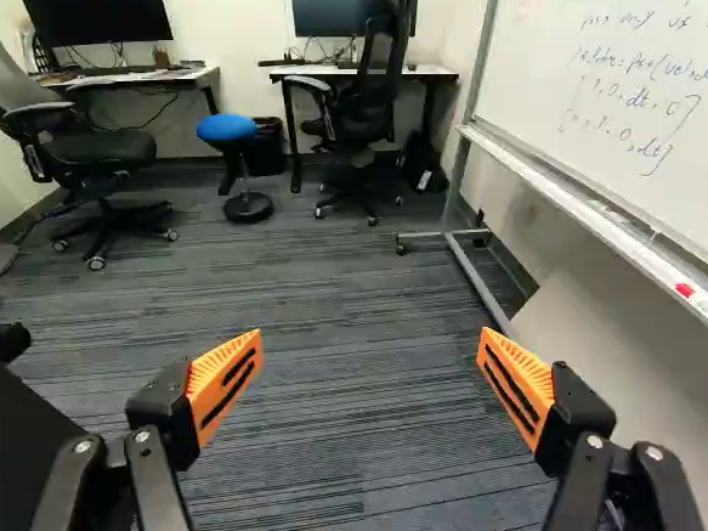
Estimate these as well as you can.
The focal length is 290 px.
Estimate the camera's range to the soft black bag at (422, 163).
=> 224.0 cm
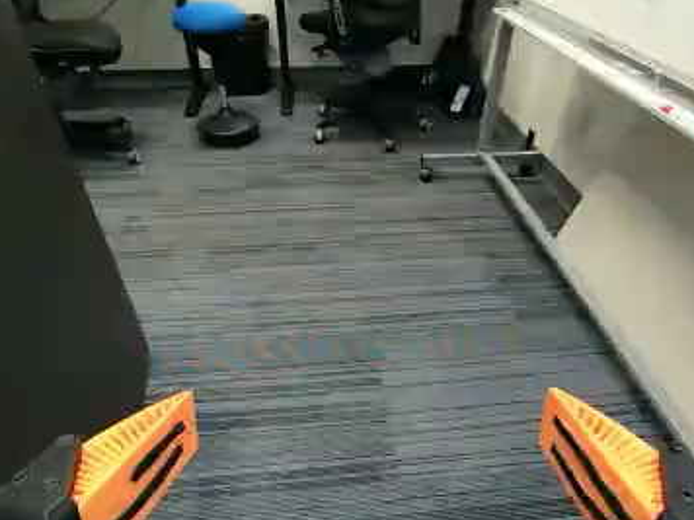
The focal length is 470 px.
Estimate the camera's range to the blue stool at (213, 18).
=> 206.6 cm
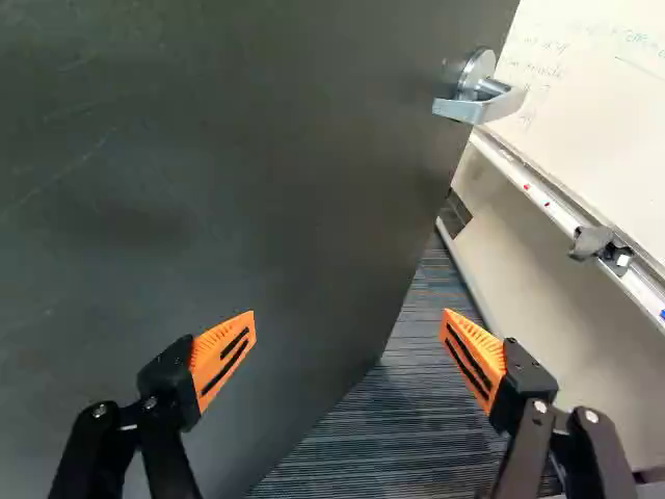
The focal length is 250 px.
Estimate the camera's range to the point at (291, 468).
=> 80.9 cm
